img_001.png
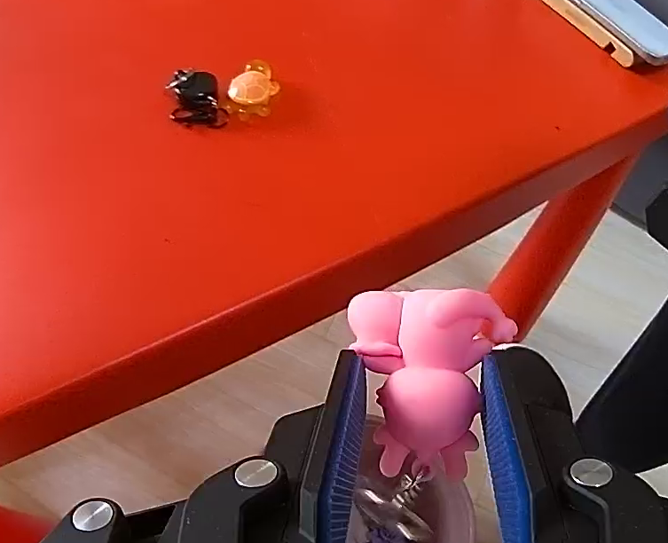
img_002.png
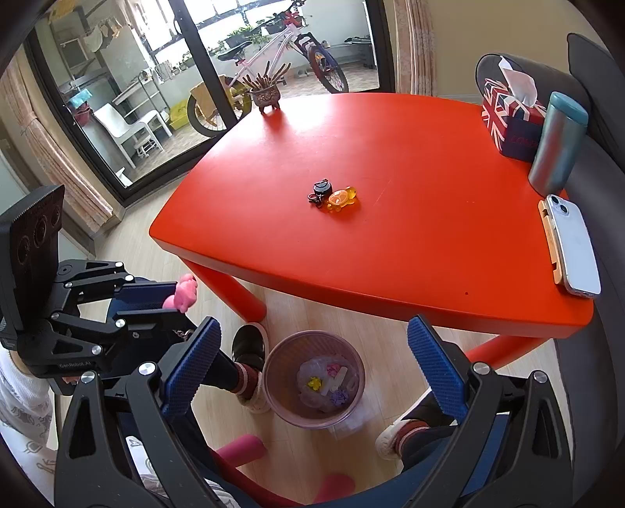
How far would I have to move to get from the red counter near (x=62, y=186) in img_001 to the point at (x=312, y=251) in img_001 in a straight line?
around 13.4 cm
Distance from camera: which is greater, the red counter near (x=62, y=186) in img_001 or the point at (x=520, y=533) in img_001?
the red counter near (x=62, y=186) in img_001
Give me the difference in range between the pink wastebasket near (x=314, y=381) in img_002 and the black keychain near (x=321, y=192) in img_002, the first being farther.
around 26.4 cm
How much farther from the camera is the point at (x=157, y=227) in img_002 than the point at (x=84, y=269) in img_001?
16.0 cm
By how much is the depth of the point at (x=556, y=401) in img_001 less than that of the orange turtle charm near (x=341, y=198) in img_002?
19.5 cm
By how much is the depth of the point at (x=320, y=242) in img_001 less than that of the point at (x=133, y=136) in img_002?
170.4 cm
